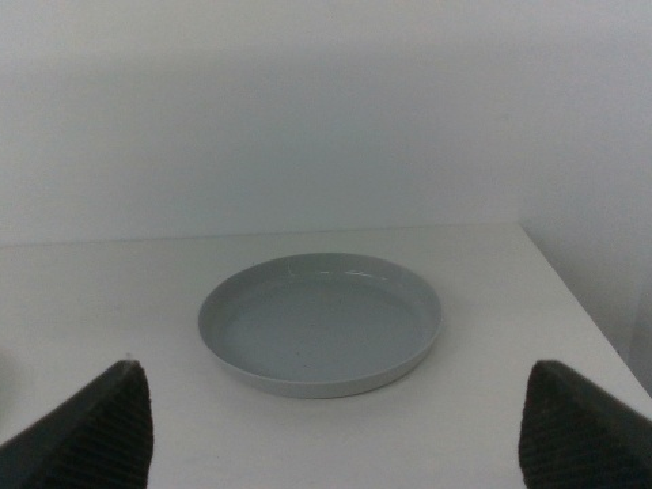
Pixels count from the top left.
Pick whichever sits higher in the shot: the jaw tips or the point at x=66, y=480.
the jaw tips

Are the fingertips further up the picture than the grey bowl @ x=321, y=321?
no

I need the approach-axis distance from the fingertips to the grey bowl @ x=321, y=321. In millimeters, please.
339

